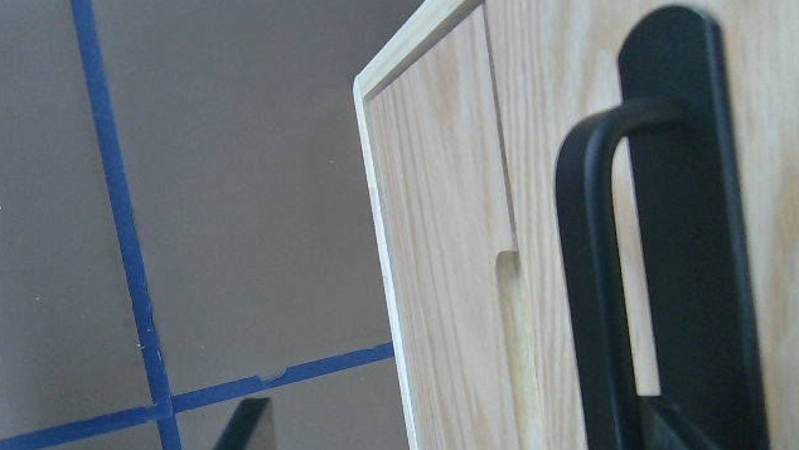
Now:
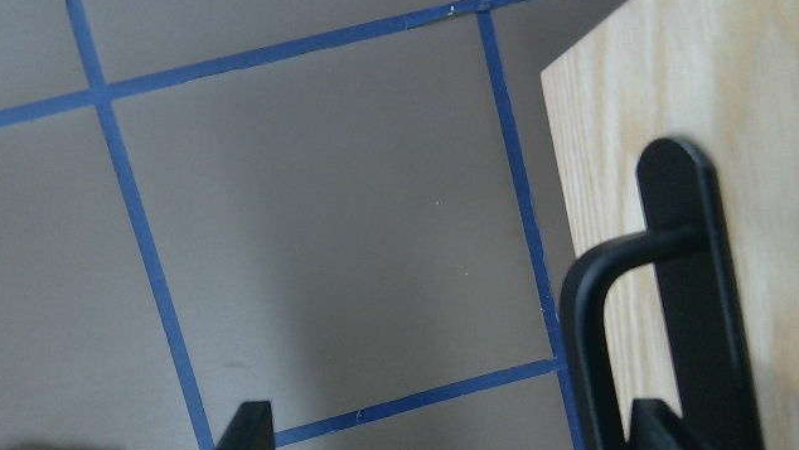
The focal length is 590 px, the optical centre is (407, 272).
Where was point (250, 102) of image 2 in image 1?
out of view
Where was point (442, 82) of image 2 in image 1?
[16, 60]
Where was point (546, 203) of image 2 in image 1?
[151, 219]
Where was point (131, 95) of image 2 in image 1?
out of view
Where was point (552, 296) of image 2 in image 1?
[157, 328]
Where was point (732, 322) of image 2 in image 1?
moved
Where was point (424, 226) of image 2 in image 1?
out of view
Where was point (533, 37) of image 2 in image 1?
[142, 25]
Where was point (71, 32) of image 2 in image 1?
out of view
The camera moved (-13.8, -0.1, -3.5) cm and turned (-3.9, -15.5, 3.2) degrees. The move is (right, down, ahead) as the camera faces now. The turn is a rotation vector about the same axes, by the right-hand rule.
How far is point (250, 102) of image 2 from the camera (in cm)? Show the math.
In image 1: out of view, so can't triangulate
Depth by eye ≈ 35.3 cm
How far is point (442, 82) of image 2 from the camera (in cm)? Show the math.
In image 1: (16, 60)
Lens distortion: small
With the camera's turn undone = (16, 60) rotated by (3.9, 15.5, -3.2) degrees = (198, 60)
Disparity in x = 198 − 442 = -244 px
Pixels from centre = 198 − 407 = -209 px
Depth = (focal length × move right − pixels from centre × move ahead) / disparity = (590 × (-13.8) − (-209) × (-3.5)) / (-244) = (-8142 − 731.5) / (-244) = -8873.5 / (-244) = 36.4 cm
